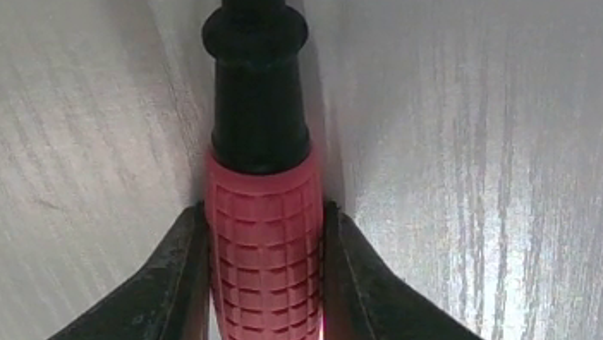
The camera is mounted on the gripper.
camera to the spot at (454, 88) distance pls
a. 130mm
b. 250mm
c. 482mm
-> a
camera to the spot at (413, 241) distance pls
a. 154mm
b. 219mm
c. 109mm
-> a
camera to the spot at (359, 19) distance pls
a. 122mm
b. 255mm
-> a
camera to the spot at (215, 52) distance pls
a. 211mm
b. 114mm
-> b
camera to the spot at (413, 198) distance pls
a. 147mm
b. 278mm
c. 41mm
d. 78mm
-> a
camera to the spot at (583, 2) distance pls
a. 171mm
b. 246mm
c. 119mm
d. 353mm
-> c
